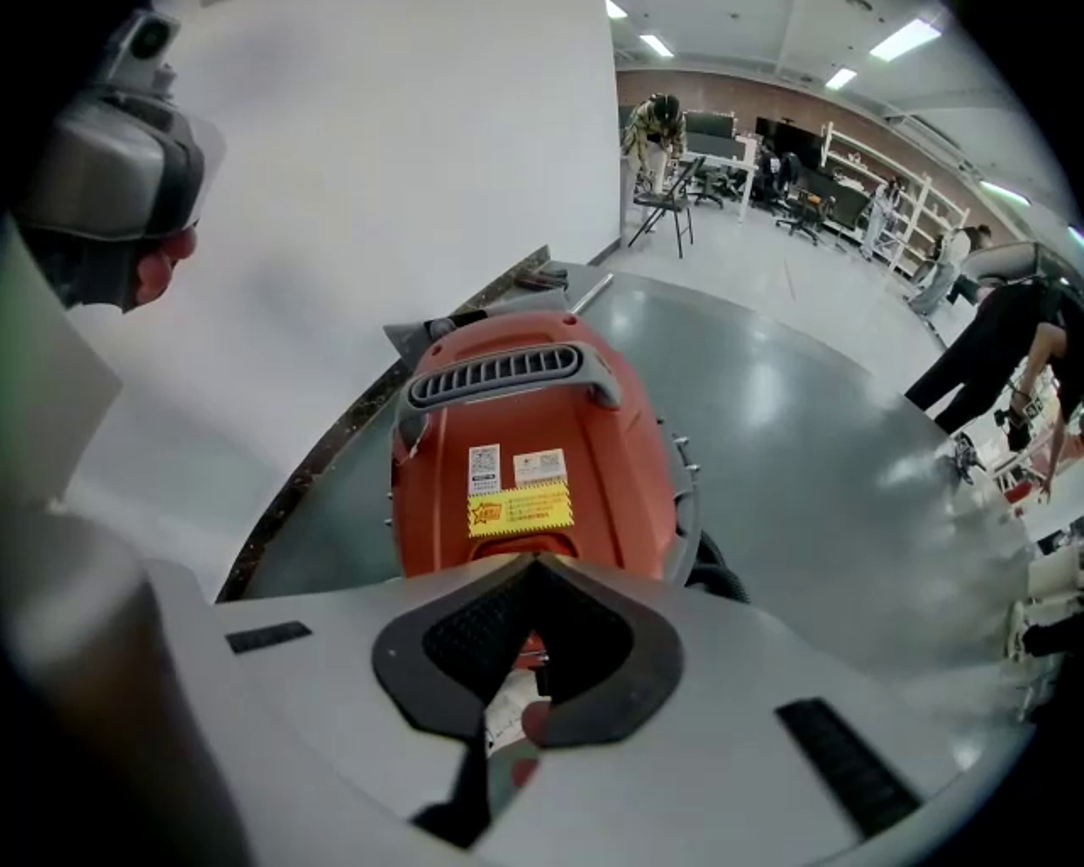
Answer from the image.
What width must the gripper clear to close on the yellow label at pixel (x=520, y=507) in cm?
2.6 cm

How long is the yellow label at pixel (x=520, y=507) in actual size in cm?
6.1 cm

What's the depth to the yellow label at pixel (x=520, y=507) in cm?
14.3 cm

